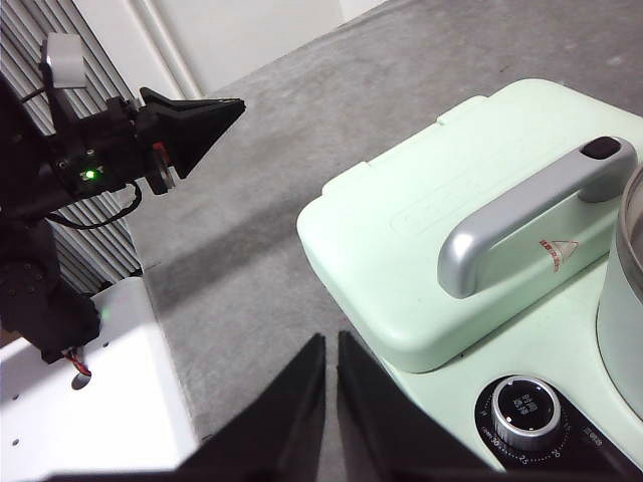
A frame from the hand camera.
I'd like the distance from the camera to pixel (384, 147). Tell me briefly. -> Looks like 20.9 inches.
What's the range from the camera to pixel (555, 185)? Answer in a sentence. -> The depth is 10.1 inches.
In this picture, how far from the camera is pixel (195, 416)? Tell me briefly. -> 14.3 inches.
